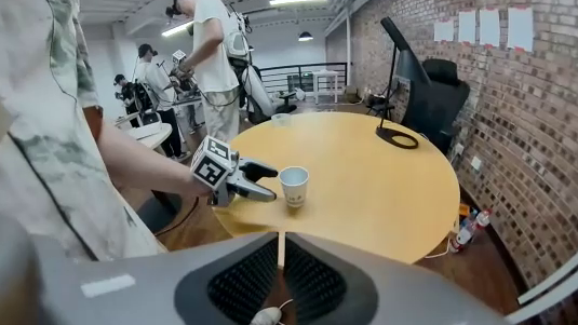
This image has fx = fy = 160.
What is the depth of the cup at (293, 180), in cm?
40.6
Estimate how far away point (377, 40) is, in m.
2.37
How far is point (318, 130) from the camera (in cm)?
81.1
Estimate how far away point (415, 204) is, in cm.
35.8
